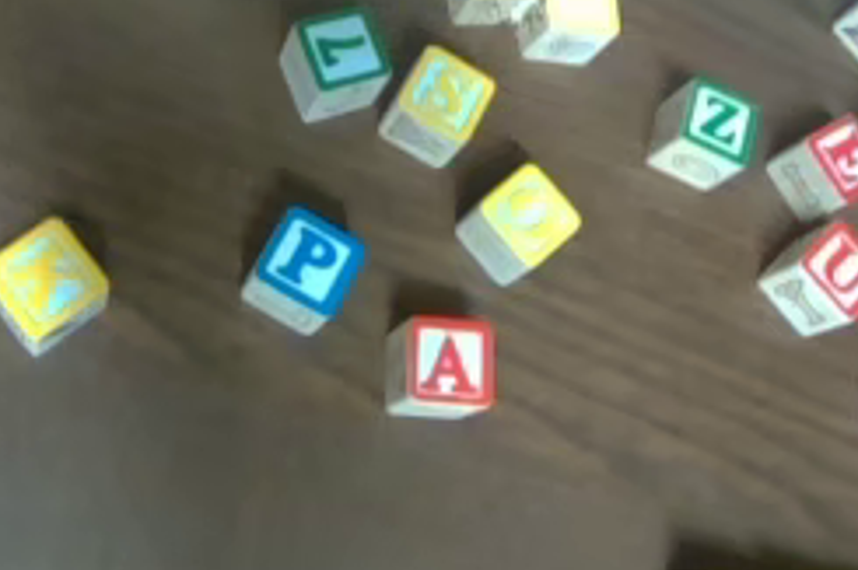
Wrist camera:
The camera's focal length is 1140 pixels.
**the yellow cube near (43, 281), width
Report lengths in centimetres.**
3.1 centimetres

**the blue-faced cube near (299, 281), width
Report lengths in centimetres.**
3.1 centimetres

